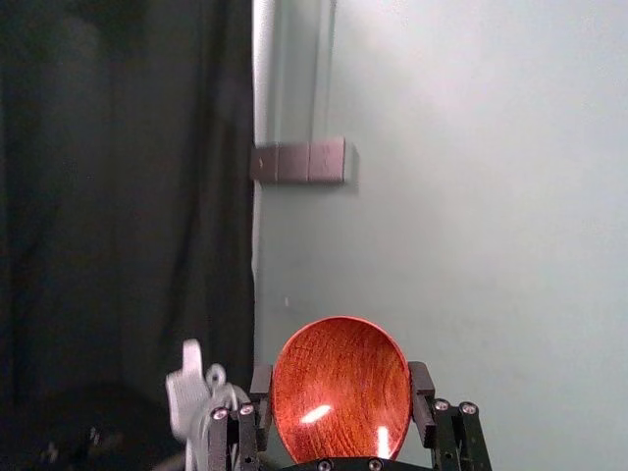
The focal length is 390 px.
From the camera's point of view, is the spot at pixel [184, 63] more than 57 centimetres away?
Yep.
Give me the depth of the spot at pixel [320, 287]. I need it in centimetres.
89.0
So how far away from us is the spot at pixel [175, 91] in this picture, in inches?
32.8
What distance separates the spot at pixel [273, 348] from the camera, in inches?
37.9
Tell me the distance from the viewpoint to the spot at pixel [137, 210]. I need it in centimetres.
81.9
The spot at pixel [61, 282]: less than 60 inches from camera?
Yep.
